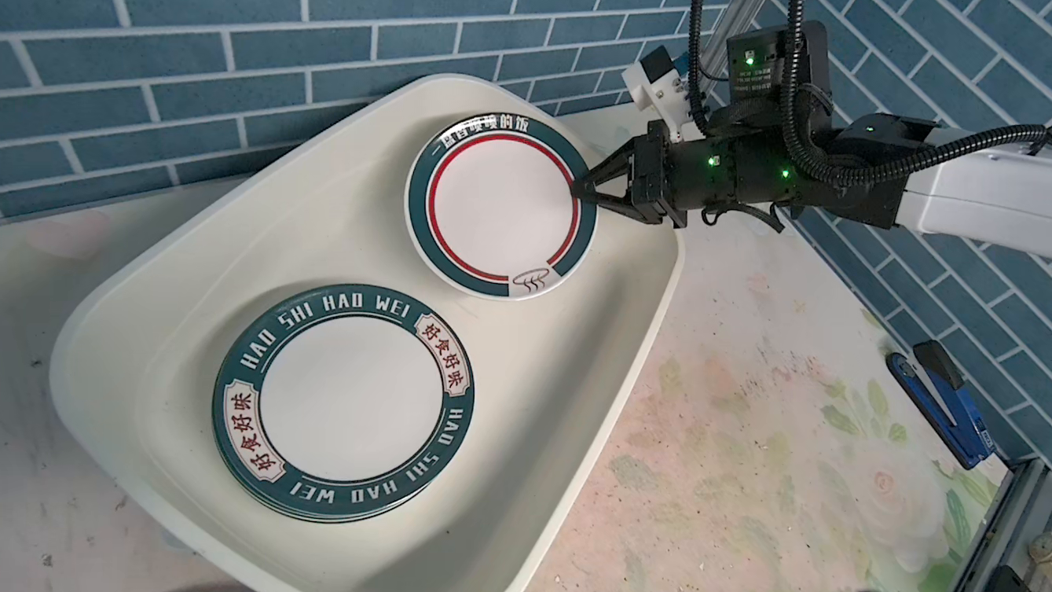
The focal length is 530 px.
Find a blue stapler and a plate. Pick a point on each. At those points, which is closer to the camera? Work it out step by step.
Blue stapler: at (954, 421), depth ≈ 66.9 cm
Plate: at (498, 222), depth ≈ 50.6 cm
Compare the depths: 50.6 < 66.9
Closer to the camera: plate
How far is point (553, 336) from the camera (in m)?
0.541
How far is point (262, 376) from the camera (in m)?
0.395
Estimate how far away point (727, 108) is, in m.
0.402
